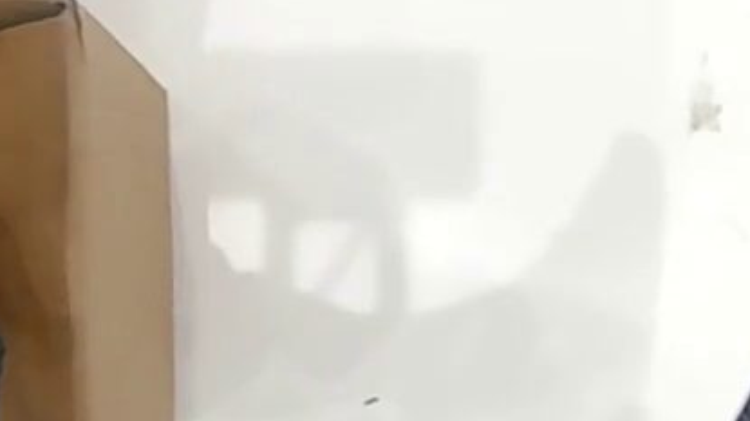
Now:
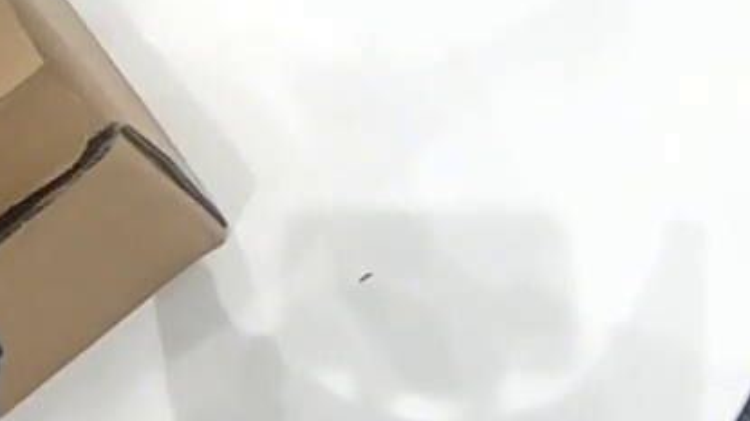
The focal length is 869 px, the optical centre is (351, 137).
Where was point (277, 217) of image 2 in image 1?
[298, 318]
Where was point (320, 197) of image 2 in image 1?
[347, 309]
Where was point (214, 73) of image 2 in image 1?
[267, 143]
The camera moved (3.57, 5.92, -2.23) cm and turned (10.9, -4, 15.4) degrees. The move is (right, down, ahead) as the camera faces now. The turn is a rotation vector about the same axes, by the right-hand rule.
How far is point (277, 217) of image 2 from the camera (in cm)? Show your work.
In image 1: (298, 318)
Lens distortion: small
With the camera's turn undone = (298, 318) rotated by (-10.9, 4, -15.4) degrees = (433, 498)
Parallax in y = 498 - 217 = 281 px
Pixels from centre = 498 - 137 = 361 px
Depth = (focal length * move down - pixels from centre * move ahead) / parallax = (869 * 5.92 - 361 * (-2.23)) / 281 = (5144.48 - (-805.03)) / 281 = 5949.51 / 281 = 21.2 cm
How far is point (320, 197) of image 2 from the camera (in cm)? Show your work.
In image 1: (347, 309)
Lens distortion: small
With the camera's turn undone = (347, 309) rotated by (-10.9, 4, -15.4) degrees = (481, 475)
Parallax in y = 475 - 197 = 278 px
Pixels from centre = 475 - 137 = 338 px
Depth = (focal length * move down - pixels from centre * move ahead) / parallax = (869 * 5.92 - 338 * (-2.23)) / 278 = (5144.48 - (-753.74)) / 278 = 5898.22 / 278 = 21.2 cm
